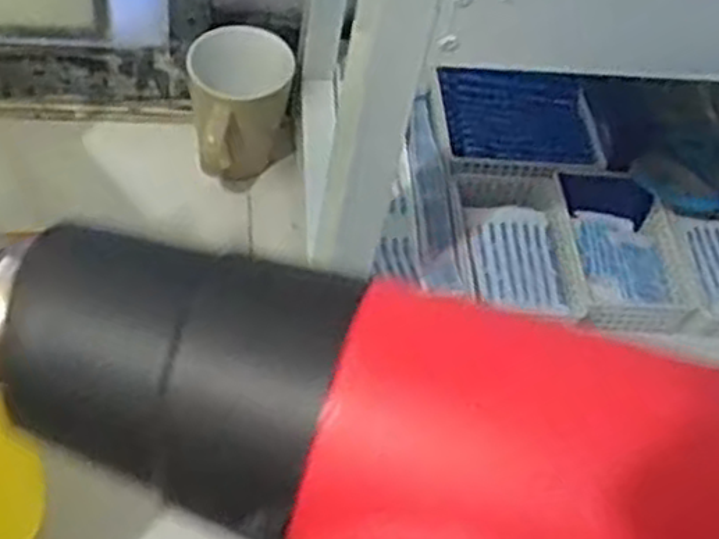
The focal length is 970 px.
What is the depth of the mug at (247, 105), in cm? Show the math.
Endpoints: (241, 25), (241, 185)
Physical size ≈ 12.5 cm
Size in pixels = 185 − 25 = 160 px
Distance = focal length × physical size / size in pixels = 970 × 12.5 / 160 = 75.8 cm
